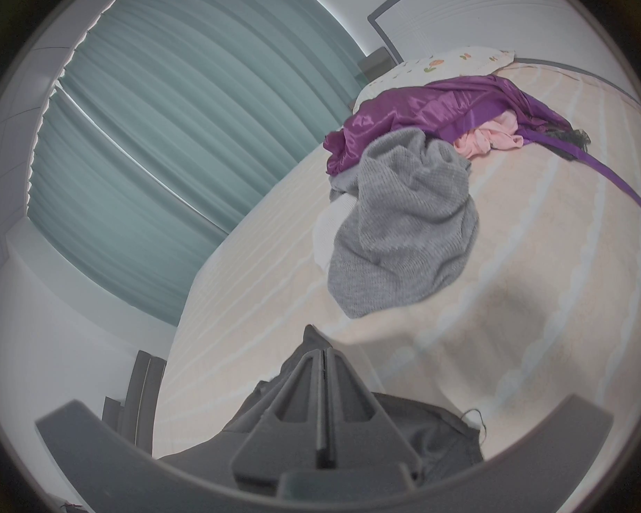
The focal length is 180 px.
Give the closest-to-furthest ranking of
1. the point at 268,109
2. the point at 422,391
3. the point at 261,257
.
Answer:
1. the point at 422,391
2. the point at 261,257
3. the point at 268,109

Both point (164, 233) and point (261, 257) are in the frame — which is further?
point (164, 233)

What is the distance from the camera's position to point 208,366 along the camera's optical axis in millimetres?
348

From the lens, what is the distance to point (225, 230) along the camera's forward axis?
134.6 centimetres

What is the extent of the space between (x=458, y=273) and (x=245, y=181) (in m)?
1.351

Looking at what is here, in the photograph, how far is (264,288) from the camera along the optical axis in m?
0.370

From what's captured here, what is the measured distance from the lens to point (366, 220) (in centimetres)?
16.5

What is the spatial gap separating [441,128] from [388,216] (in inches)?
6.71

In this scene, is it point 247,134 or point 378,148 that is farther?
point 247,134

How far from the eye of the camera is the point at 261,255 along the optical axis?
0.486 m

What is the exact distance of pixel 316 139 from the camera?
1154mm

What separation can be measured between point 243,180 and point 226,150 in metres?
0.240

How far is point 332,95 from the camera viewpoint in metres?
1.012

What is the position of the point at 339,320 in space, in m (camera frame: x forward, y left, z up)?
(0.211, -0.024, -0.078)

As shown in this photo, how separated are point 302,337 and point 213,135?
53.51 inches

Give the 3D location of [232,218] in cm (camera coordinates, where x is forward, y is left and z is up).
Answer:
(130.0, 67.9, 29.2)

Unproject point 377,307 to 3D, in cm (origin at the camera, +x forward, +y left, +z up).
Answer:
(16.0, -5.4, -4.8)

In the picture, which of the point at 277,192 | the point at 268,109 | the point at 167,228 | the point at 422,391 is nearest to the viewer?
the point at 422,391

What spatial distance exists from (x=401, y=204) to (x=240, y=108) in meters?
1.331

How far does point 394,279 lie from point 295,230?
1.024 ft

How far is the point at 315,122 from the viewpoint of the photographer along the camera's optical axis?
3.572 ft

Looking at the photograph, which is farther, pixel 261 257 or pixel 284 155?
pixel 284 155

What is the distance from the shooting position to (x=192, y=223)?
4.108 feet
